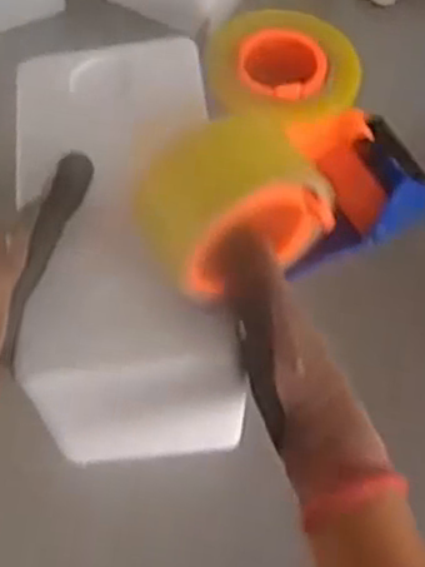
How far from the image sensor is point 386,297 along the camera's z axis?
61.1cm

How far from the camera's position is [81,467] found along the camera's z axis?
0.57 meters

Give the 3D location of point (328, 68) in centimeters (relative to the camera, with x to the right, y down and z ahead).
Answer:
(9.4, -17.3, 68.4)

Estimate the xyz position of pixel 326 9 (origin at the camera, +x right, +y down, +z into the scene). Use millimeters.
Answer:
(107, -255, 782)

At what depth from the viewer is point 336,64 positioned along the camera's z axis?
0.69m

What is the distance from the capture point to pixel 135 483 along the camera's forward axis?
57.2 cm

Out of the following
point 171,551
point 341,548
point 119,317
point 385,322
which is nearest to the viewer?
point 341,548

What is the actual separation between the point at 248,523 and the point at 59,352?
17.7 cm

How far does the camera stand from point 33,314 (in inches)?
17.93

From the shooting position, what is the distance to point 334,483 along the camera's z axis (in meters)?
0.41

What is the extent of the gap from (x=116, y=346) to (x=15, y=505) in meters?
0.17

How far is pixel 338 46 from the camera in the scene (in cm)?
69.8

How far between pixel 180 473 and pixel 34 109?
24.9 cm

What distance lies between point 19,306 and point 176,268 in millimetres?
87

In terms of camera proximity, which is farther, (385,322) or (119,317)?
(385,322)

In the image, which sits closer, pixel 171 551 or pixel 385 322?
pixel 171 551

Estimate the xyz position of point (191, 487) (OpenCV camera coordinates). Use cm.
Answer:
(-1.4, 12.6, 56.6)

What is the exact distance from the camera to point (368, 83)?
79.6cm

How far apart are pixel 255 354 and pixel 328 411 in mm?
44

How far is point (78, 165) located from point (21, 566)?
25.4 centimetres

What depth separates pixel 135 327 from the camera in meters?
0.47

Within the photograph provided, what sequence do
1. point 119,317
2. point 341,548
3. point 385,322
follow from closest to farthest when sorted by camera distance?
1. point 341,548
2. point 119,317
3. point 385,322
